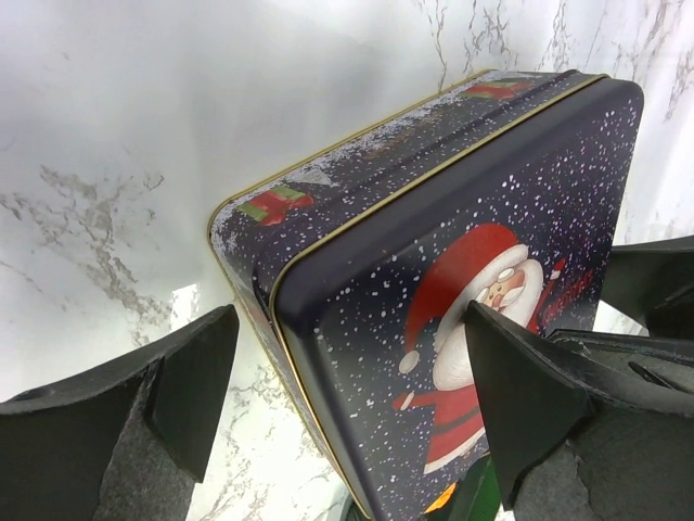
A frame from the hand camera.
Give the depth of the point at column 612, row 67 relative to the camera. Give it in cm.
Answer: Roughly 27.5 cm
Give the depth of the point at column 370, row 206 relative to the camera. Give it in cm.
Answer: Roughly 12.7 cm
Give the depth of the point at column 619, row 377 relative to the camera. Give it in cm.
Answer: Roughly 8.2 cm
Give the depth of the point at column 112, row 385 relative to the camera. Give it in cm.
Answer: Roughly 8.0 cm
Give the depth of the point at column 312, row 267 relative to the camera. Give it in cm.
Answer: Roughly 11.1 cm
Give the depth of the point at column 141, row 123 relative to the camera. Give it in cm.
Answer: Roughly 13.2 cm
